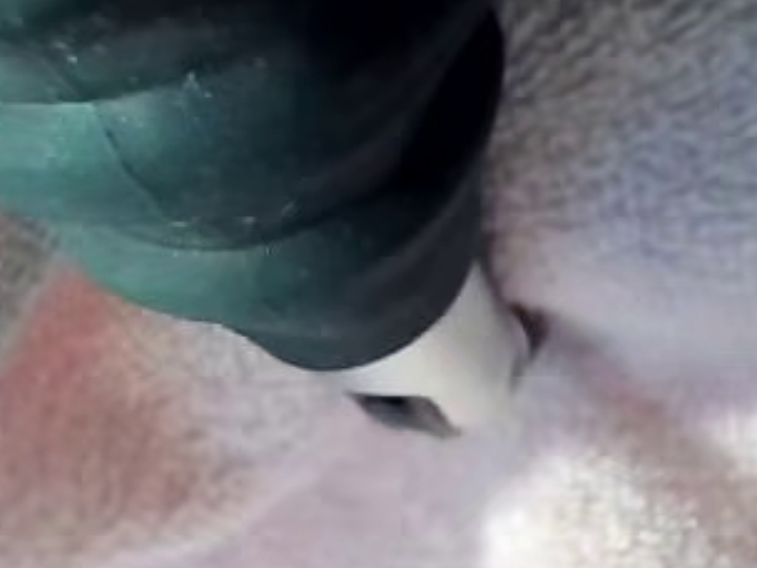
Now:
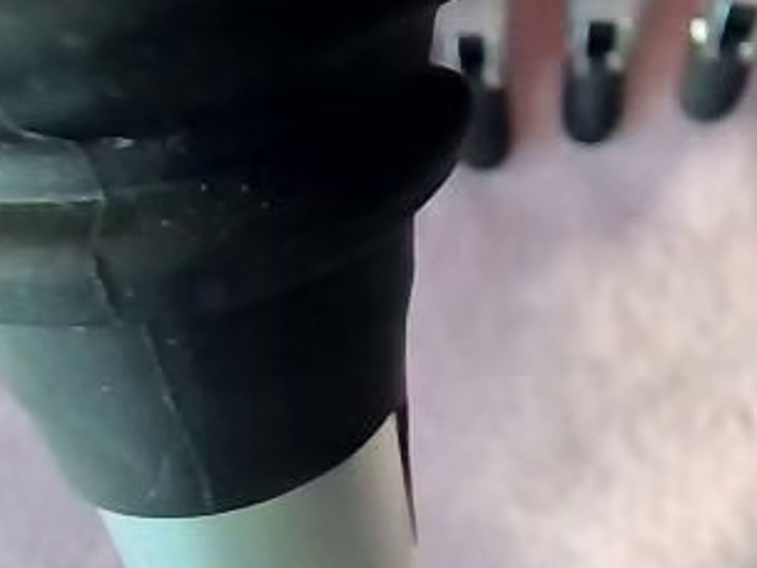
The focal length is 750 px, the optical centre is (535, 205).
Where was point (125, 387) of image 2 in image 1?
on the gripper
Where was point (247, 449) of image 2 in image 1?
on the gripper
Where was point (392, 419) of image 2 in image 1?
on the gripper
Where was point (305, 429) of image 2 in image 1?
on the gripper
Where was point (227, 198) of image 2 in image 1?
on the gripper
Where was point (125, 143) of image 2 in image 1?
on the gripper
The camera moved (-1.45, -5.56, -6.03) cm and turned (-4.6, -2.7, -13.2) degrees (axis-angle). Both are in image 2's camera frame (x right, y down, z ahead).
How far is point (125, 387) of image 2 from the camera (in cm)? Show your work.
Same point in image 1: it moves with the camera, so can't triangulate
Depth by eye: about 6.3 cm
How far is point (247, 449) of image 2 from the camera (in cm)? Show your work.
Same point in image 1: it moves with the camera, so can't triangulate
Depth by eye: about 6.9 cm
